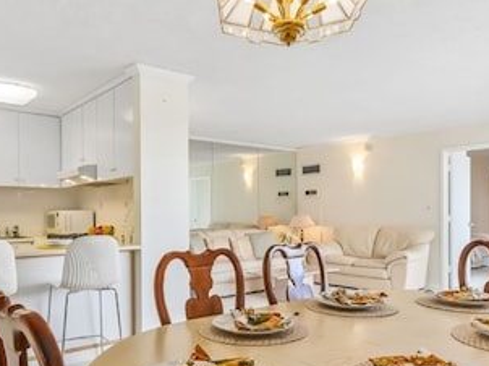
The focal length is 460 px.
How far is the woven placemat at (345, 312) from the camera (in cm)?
176.2
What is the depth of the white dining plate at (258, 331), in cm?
146.8
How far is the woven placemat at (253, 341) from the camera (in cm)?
141.8
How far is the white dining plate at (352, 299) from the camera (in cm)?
181.2
